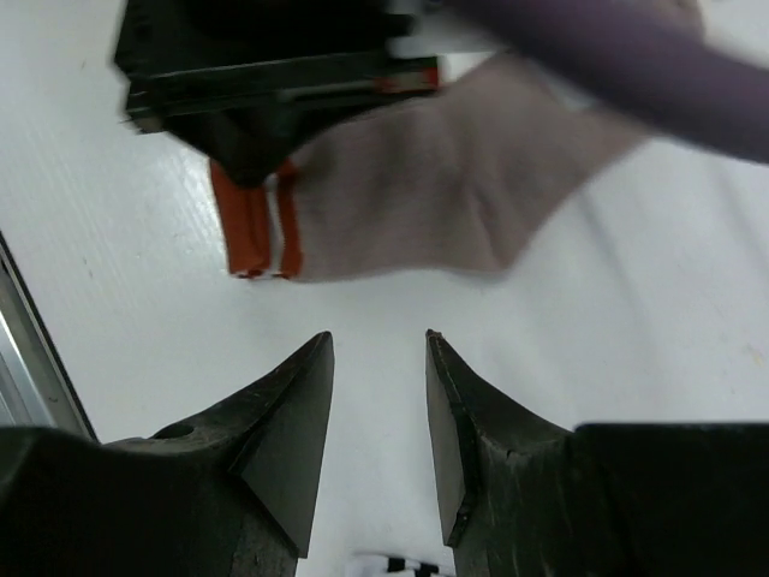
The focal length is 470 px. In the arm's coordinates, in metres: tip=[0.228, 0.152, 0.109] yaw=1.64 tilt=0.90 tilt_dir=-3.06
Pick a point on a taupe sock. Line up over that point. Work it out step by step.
Taupe sock: at (447, 180)
Where the gripper would land: (389, 325)
Offset right in the image ≈ 0.030 m
Offset up in the image ≈ 0.076 m
Image right, in the arm's axes = (cos(yaw), sin(yaw)) = (cos(1.64), sin(1.64)) = (-0.069, 0.998)
Image up, in the arm's axes = (-sin(yaw), cos(yaw)) = (-0.998, -0.069)
Move = offset right × image right + offset up × image up = 0.030 × (-0.069, 0.998) + 0.076 × (-0.998, -0.069) = (-0.078, 0.025) m
New position = tip + move = (0.228, 0.152) + (-0.078, 0.025) = (0.150, 0.177) m
Length of the move = √((-0.078)² + 0.025²) = 0.082 m
Lined up before the move (within 0.02 m)? 0.082 ≥ 0.02, so no
